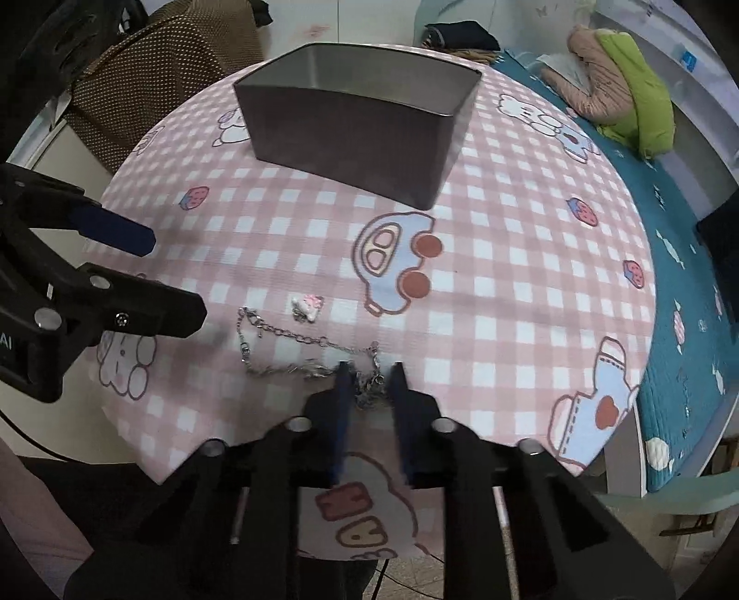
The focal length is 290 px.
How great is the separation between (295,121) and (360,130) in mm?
43

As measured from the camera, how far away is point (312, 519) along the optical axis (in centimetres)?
9.7

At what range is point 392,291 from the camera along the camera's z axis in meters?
0.14

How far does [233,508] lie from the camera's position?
5.5 centimetres

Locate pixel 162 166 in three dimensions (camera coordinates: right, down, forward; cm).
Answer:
(-19.5, -12.6, 19.5)

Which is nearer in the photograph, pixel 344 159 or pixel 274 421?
pixel 274 421

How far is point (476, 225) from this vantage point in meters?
0.16

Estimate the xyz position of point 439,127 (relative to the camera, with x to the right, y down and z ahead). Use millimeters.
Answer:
(32, -80, 111)

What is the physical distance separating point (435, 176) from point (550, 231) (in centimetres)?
9.3

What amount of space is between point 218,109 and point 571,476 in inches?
15.26

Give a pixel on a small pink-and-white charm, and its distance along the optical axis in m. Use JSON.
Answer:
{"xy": [309, 306], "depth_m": 0.140}

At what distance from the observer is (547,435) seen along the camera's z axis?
11.3 centimetres

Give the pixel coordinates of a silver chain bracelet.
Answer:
(309, 340)

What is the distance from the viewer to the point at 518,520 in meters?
0.05

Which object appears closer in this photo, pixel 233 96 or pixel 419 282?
pixel 419 282

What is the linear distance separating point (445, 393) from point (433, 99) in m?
0.20

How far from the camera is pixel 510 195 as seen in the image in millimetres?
174

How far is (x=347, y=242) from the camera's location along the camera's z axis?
157mm

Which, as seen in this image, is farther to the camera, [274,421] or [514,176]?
[514,176]
